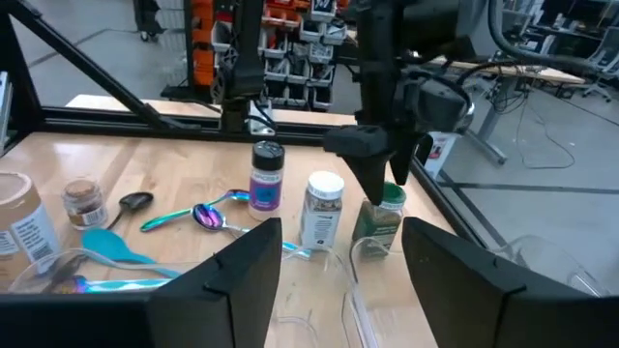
In the actual world, the white-lidded jar at (321, 210) is how far from the spot at (139, 213) (cm)?
26.4
In the actual world, the purple-labelled jar at (266, 176) is how far from the spot at (459, 284) (cm)?
36.3
In the actual world, the spot at (532, 107) is how far from the spot at (304, 69) (cm)?
356.3
